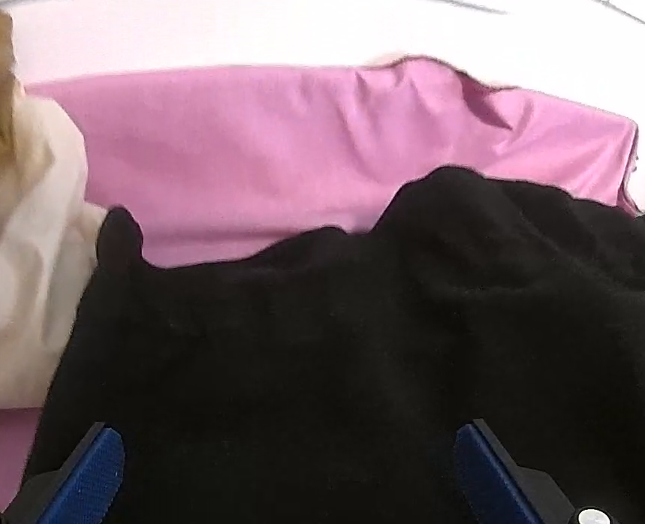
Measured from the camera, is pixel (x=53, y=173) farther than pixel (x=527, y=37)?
No
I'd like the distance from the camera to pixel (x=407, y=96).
36.1cm
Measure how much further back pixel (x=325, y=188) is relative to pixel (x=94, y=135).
6.7cm
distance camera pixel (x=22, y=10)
24.4cm
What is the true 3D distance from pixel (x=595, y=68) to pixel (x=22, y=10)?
52.3cm
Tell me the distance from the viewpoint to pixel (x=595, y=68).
40.5cm
